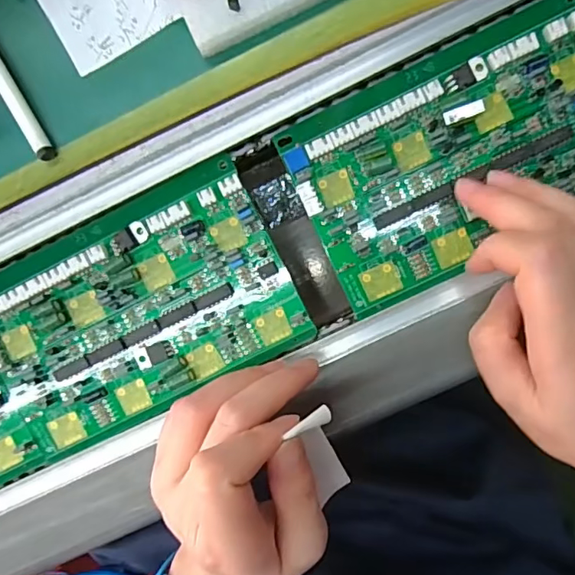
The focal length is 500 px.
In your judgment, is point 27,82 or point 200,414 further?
point 27,82

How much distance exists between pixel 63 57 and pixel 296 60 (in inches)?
4.26

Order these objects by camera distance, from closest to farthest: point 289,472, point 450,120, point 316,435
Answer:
point 289,472 → point 316,435 → point 450,120

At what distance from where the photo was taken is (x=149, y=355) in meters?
0.255

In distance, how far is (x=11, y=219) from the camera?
253 millimetres

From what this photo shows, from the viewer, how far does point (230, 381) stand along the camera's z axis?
205mm

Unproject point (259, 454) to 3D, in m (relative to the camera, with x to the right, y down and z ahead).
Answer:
(-0.009, 0.059, 0.174)

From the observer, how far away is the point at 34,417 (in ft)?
0.873

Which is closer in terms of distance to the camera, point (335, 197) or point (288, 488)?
point (288, 488)

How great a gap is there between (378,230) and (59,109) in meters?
0.158

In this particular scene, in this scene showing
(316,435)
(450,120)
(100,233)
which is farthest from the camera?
(100,233)

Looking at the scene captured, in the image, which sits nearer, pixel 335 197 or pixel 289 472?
pixel 289 472

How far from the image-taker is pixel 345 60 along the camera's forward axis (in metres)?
0.235

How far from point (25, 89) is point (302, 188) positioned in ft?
0.442

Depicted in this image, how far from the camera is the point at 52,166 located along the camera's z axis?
9.56 inches

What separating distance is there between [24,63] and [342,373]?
0.206m

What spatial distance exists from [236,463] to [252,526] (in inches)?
1.09

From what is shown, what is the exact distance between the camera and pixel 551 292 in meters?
0.171

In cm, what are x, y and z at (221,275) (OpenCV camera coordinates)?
(-3.1, -0.5, 25.2)

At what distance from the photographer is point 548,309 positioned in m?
0.173

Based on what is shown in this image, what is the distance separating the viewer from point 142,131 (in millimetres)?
236

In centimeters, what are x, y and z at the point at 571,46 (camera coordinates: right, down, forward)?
(13.2, -11.1, 23.1)

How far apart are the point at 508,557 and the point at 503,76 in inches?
12.70
